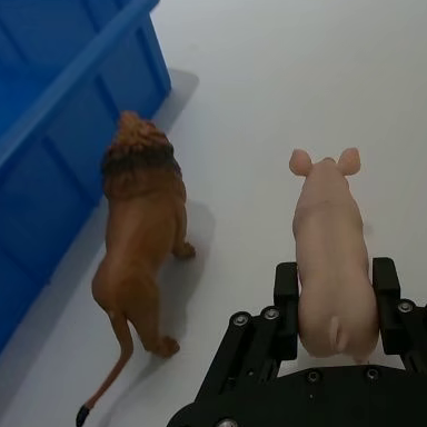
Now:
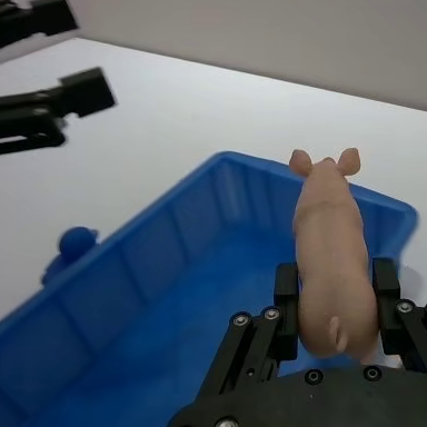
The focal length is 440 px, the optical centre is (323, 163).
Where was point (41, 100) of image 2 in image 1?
moved
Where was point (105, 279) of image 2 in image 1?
out of view
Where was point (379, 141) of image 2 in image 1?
out of view
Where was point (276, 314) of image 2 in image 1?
on the gripper
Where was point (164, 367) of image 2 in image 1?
out of view
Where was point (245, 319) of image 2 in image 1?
on the gripper
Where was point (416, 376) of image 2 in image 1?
on the gripper
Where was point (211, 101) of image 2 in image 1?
out of view
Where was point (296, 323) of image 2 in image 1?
on the gripper
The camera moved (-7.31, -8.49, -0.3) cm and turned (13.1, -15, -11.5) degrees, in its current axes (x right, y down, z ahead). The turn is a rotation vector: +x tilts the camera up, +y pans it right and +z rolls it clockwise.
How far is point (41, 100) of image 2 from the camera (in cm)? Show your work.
Match in image 1: it moved, so can't triangulate
Depth ≈ 18.6 cm
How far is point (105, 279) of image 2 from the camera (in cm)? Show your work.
Match in image 1: out of view, so can't triangulate
Depth ≈ 28.4 cm
